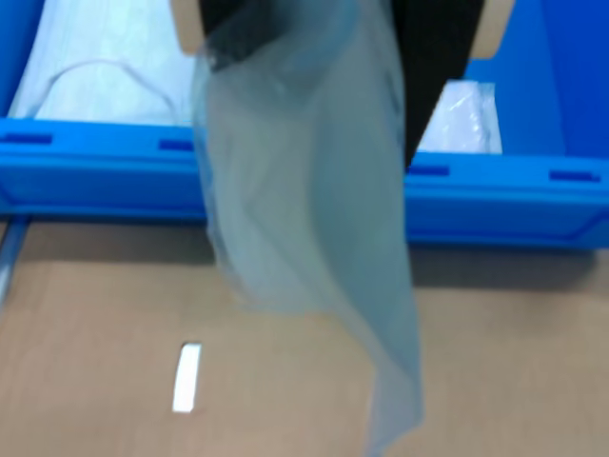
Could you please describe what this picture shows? A gripper is holding up a thin, translucent plastic-like item above a brown surface, with an open container holding pale packets behind it.
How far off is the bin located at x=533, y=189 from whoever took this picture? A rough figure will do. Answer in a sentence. The camera sees the bin located at x=533, y=189 at a depth of 228 millimeters.
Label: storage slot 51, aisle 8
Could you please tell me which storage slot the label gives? The label gives storage slot 51.
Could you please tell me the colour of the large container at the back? Bright blue.
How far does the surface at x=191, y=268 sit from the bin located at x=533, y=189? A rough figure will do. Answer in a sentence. The vector from the bin located at x=533, y=189 to the surface at x=191, y=268 has a length of 146 millimeters.
